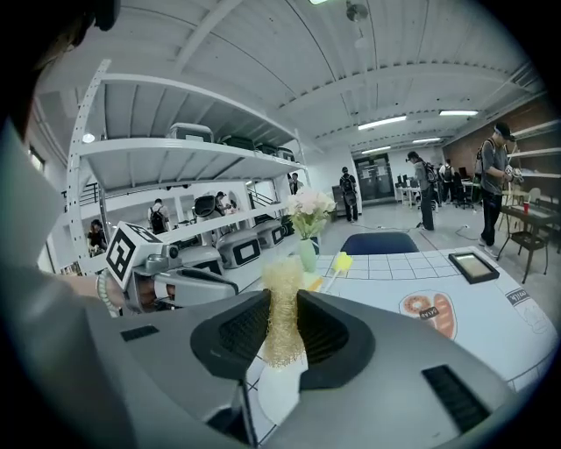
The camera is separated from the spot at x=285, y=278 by 108 mm.
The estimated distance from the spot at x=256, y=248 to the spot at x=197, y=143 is 832 mm.
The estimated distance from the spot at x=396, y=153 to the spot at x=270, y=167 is 5498 mm.
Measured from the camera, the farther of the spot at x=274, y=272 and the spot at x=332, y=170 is the spot at x=332, y=170.
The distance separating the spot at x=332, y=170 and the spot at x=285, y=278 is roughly 4981 mm.
